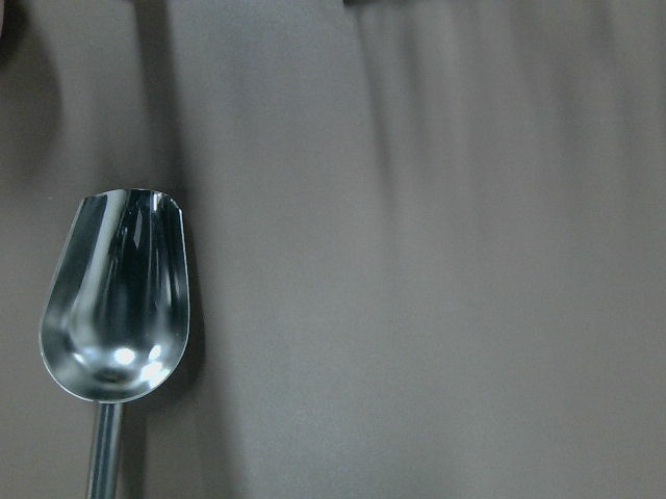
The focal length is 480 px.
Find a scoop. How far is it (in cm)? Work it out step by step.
Position in the image: (114, 332)
Edges: (42, 322), (178, 360)
Span in pixels = √((178 − 42)² + (360 − 322)²) = 141 px
True span ≈ 9.4 cm
Depth = focal length × true span ÷ span in pixels = 480 × 9.4 ÷ 141 = 32.0 cm
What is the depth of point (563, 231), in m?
0.385
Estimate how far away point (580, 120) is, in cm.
38.2
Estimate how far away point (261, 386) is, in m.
0.373
